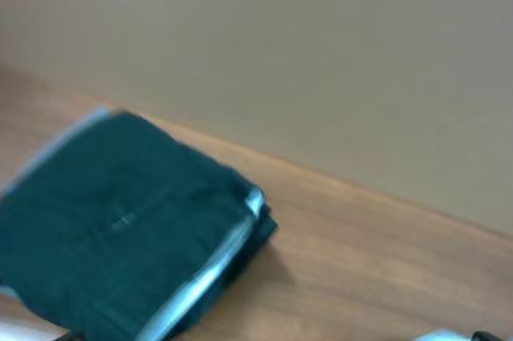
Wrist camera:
| the cloth @ <127, 226> measured width | 24 cm |
| depth of the cloth @ <127, 226> | 40 cm |
